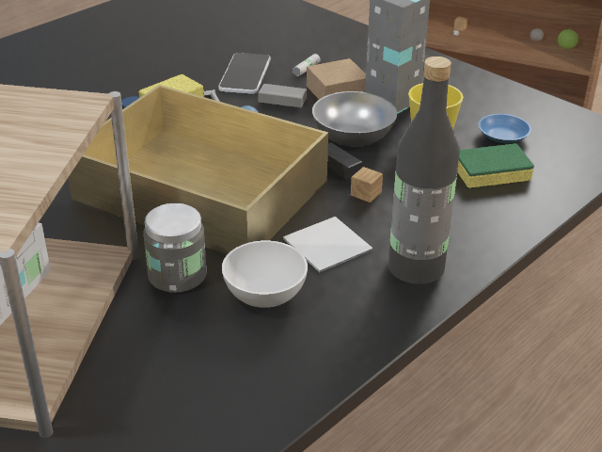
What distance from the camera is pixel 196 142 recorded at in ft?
4.944

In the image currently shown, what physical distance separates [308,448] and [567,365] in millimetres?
648

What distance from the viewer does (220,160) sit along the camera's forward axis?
57.64 inches

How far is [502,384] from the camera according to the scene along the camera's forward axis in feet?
6.909

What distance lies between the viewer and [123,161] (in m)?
1.173

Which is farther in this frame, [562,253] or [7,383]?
[562,253]

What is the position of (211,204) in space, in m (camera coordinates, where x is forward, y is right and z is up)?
(1.239, -0.119, 0.028)

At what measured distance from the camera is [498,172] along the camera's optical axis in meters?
1.406

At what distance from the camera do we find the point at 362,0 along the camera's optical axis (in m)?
3.871

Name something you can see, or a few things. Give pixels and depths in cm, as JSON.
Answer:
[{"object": "bin", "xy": [207, 165], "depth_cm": 145.3}]

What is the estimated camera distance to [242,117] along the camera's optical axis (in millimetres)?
1436

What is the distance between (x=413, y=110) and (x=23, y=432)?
778 mm

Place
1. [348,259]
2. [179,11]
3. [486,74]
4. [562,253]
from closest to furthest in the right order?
[348,259]
[486,74]
[179,11]
[562,253]

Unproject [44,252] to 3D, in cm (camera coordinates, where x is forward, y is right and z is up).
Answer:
(119.5, -32.7, -3.4)

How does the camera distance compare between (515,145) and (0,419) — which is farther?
(515,145)

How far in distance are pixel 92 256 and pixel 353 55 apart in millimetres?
748

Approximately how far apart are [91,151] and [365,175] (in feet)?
1.329

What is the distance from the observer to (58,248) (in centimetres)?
125.8
